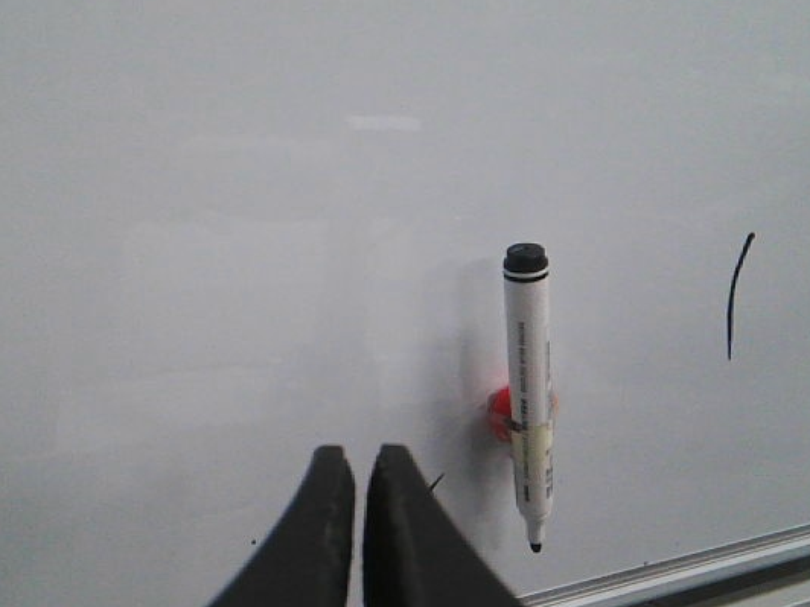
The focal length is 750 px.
Question: Looking at the marker @ (524, 266), how wide is it, in millimeters? Return JSON.
Answer: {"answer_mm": 15}

Question: Find the distance between the marker @ (524, 266) and the whiteboard @ (206, 198). Report lengths in millimeters. Return JSON.
Answer: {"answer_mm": 103}

